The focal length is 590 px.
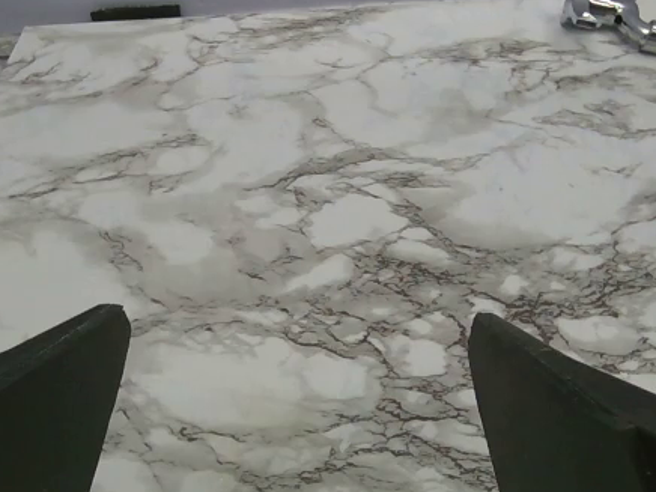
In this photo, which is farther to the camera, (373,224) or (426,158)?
(426,158)

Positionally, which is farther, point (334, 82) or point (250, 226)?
point (334, 82)

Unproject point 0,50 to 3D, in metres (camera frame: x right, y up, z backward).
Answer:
(-0.288, 0.172, -0.511)

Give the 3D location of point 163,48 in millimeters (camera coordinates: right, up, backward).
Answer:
(-135, 161, -481)

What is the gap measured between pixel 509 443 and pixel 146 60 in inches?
17.30

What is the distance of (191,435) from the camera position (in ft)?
0.881

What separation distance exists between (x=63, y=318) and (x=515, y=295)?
0.242 meters

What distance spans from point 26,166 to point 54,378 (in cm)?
33.1

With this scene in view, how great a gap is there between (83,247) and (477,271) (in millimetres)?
228

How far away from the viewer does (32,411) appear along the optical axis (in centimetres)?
10.0

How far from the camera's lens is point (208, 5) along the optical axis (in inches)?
20.57

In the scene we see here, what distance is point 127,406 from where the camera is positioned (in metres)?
0.278

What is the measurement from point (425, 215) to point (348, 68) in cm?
16.2

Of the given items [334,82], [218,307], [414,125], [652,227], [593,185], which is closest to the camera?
[218,307]

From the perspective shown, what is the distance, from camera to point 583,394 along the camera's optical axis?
0.091 m

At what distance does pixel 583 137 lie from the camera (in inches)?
15.68

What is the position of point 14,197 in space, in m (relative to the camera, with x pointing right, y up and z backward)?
(-0.201, 0.031, -0.373)

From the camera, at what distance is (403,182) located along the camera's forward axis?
1.227ft

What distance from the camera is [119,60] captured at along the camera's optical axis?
471 mm

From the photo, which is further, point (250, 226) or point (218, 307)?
point (250, 226)

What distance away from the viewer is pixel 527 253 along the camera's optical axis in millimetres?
335

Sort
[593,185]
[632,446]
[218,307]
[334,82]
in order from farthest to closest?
[334,82] > [593,185] > [218,307] > [632,446]

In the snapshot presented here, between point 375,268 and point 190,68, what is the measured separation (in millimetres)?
241
